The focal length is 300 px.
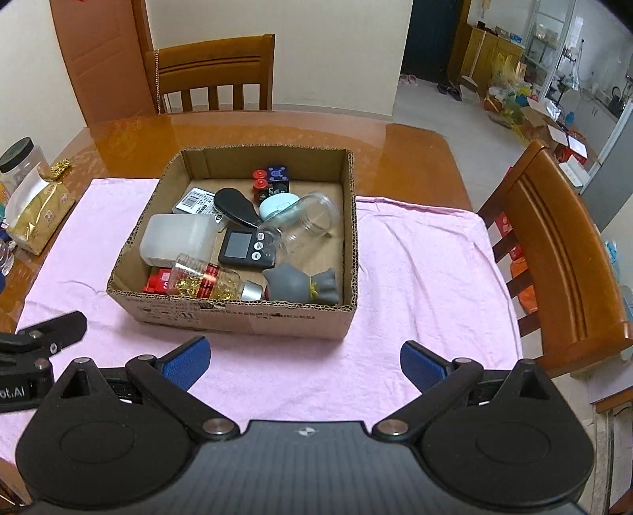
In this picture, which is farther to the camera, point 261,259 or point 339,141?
point 339,141

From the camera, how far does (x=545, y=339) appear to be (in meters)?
0.336

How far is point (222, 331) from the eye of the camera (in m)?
0.315

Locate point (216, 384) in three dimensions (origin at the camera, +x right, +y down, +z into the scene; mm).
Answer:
(-106, 133, 281)

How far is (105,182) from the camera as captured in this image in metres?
0.453

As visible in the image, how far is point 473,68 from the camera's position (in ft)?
8.699

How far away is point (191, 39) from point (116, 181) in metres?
1.862

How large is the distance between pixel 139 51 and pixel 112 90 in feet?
1.396

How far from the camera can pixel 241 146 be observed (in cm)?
39.8

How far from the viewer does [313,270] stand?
1.145ft

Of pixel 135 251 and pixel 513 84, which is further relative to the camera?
pixel 513 84

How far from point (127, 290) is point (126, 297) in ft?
0.138

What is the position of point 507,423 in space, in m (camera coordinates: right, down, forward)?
(0.044, 0.037, 0.049)

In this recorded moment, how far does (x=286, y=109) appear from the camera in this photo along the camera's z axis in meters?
2.083

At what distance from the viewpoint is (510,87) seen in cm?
245.4

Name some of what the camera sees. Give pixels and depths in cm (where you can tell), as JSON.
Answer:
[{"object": "black digital scale", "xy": [246, 248], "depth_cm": 34.8}, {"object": "pink cloth", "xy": [415, 278], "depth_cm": 36.8}, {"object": "open cardboard box", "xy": [245, 316], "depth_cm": 26.9}, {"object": "white plastic container", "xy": [177, 238], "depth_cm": 31.2}, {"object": "clear jar", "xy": [312, 221]}, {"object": "mint round case", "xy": [276, 208], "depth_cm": 37.4}]

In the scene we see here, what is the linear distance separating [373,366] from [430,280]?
13.9 cm
